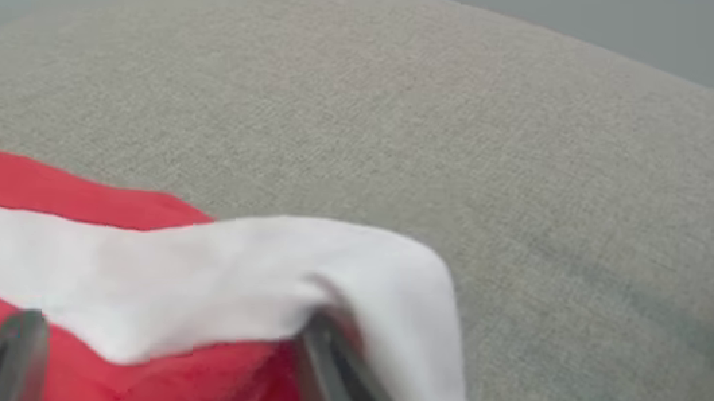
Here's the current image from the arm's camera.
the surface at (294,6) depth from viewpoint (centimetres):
41.4
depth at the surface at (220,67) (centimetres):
33.2
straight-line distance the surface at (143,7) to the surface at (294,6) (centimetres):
9.0
